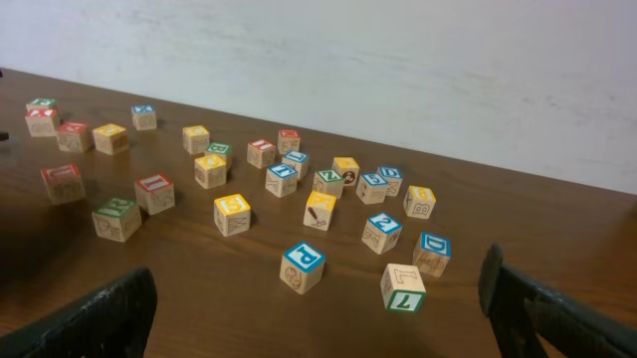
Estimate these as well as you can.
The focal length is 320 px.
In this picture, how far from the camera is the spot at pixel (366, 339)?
27.0 centimetres.
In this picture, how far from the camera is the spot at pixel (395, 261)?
35.6 centimetres.
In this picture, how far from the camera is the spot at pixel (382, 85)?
57.2 centimetres.
